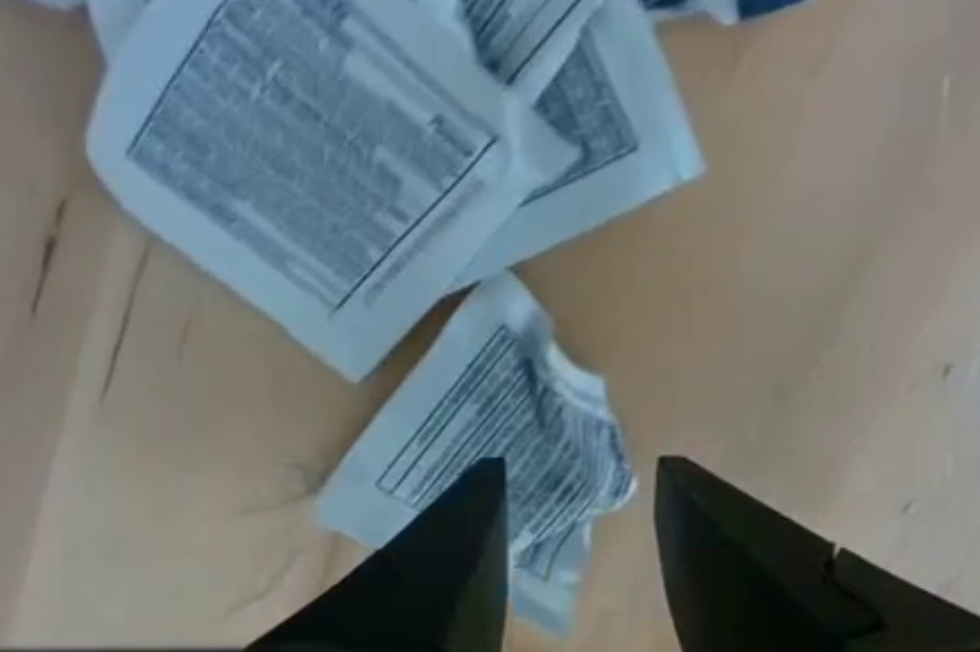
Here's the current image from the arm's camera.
fingers-to-white printed packet at column 494, row 399 vertical offset, gripper frame ... up by 0.012 m
lateral correction for the white printed packet at column 494, row 399 ... left
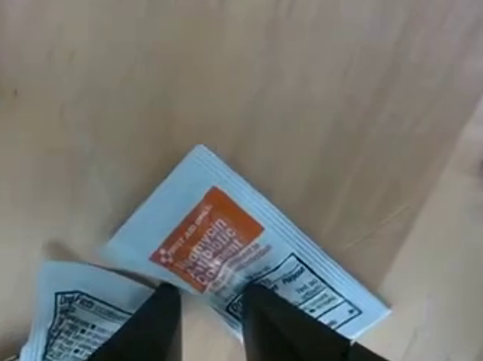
fingers-to-white printed packet at column 207, row 238 vertical offset, gripper frame ... up by 0.018 m
